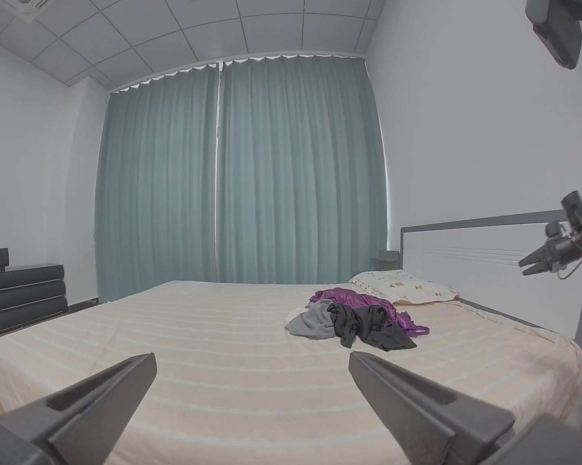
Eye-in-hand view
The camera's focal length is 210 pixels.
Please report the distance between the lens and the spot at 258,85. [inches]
81.1 inches.
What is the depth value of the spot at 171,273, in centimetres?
193.2 centimetres.
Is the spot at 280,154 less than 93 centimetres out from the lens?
No.
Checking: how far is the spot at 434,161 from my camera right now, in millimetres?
1298 millimetres.
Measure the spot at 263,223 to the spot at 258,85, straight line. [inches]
60.5 inches.
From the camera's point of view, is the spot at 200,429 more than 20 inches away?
No.
